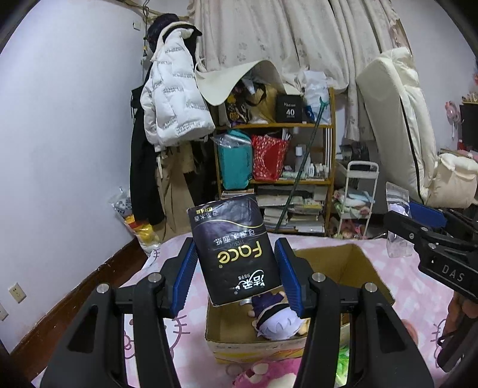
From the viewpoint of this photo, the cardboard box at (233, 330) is 24cm away.
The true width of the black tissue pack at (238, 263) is 4cm.
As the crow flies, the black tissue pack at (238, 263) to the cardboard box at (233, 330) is 23cm.
